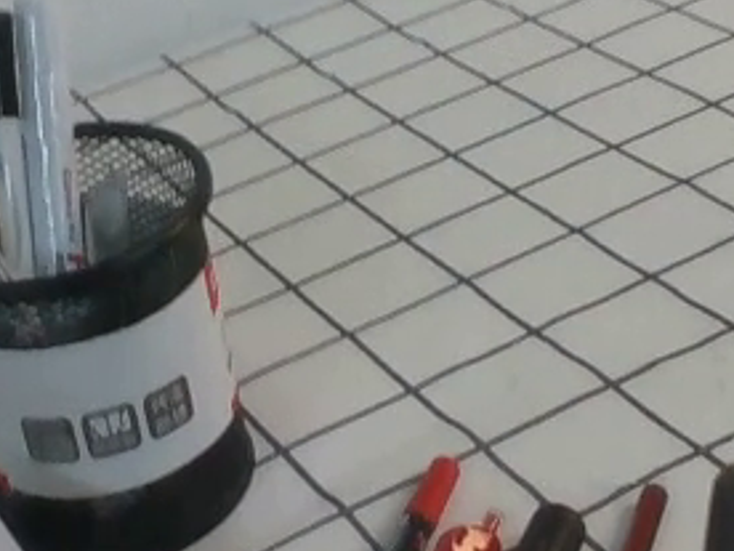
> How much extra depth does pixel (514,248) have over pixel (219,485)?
Approx. 10.7 cm
